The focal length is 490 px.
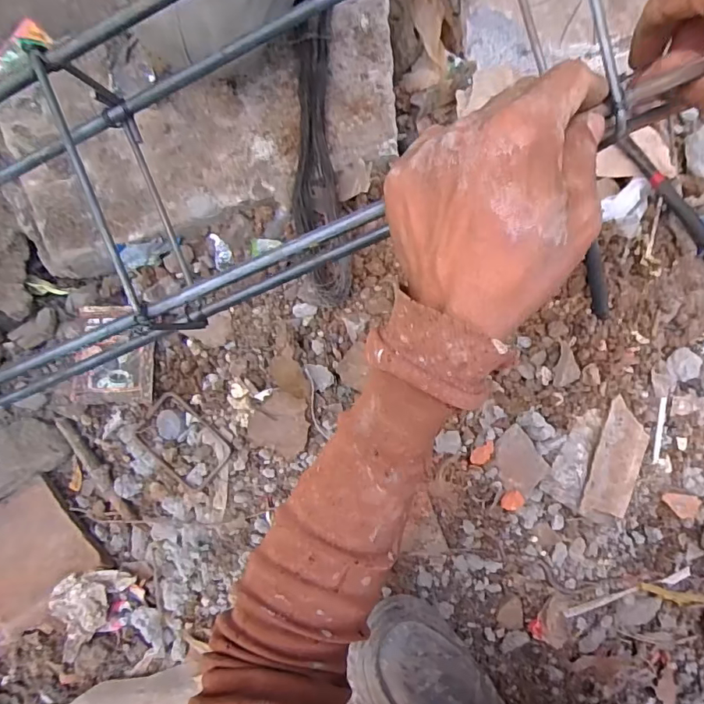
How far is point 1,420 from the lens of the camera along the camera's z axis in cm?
50.7

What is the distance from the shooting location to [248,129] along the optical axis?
51.9 cm

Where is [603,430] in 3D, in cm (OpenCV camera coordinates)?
(23.4, 7.6, 43.6)

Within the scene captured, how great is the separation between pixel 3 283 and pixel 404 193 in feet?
1.636

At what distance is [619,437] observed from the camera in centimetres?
43.5

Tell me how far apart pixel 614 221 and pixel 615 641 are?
408 millimetres

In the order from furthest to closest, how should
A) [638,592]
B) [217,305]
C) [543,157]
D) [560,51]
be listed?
[560,51], [638,592], [217,305], [543,157]

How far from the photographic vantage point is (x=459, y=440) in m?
0.446

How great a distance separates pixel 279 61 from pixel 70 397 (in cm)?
38.6

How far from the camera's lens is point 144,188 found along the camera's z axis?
51.7cm

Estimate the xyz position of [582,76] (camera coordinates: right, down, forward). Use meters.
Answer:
(0.093, -0.107, 0.211)

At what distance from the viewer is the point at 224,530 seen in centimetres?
45.7

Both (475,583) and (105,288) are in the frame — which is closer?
(475,583)

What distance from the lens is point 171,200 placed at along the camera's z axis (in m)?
0.509

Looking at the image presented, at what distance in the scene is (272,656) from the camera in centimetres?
23.7

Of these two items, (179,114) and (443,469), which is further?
(179,114)

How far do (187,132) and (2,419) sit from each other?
34.3 cm

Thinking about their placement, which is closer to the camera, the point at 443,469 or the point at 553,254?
the point at 553,254

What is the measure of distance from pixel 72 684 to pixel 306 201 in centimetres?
56.1

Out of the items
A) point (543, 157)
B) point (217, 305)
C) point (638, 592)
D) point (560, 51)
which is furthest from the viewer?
point (560, 51)

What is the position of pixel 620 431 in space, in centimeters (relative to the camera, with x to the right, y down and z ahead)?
(25.0, 7.6, 43.6)

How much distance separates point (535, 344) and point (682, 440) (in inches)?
6.62

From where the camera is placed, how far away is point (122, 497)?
0.488 metres
